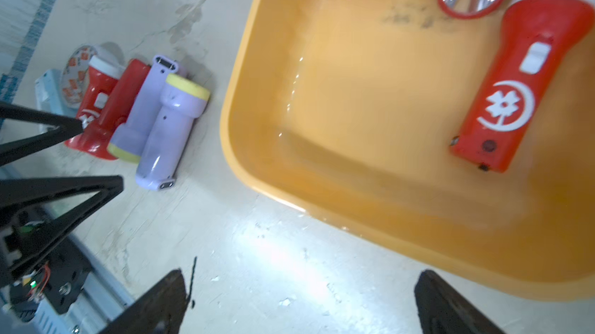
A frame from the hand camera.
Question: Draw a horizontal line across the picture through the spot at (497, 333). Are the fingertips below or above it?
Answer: above

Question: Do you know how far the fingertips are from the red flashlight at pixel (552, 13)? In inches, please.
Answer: 8.8 in

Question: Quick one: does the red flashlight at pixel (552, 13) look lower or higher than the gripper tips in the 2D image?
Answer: higher

